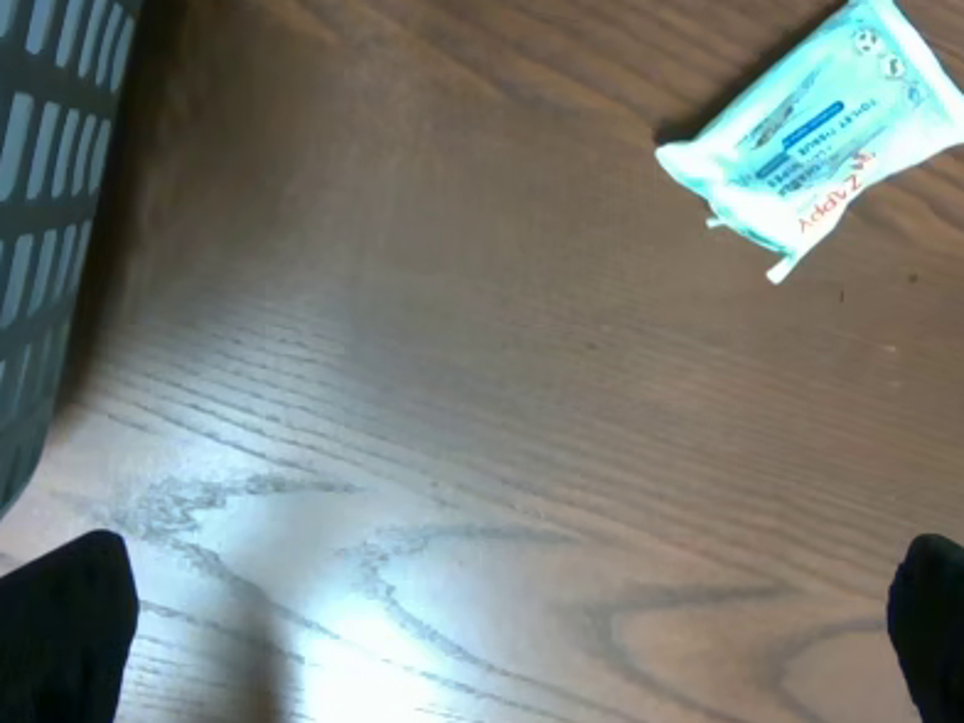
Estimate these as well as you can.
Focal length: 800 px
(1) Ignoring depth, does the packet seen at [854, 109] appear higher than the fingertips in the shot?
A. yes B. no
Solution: A. yes
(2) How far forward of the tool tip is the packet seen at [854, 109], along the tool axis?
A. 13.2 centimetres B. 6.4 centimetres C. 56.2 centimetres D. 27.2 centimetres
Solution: D. 27.2 centimetres
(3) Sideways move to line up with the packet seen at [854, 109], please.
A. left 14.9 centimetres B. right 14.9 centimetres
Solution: B. right 14.9 centimetres
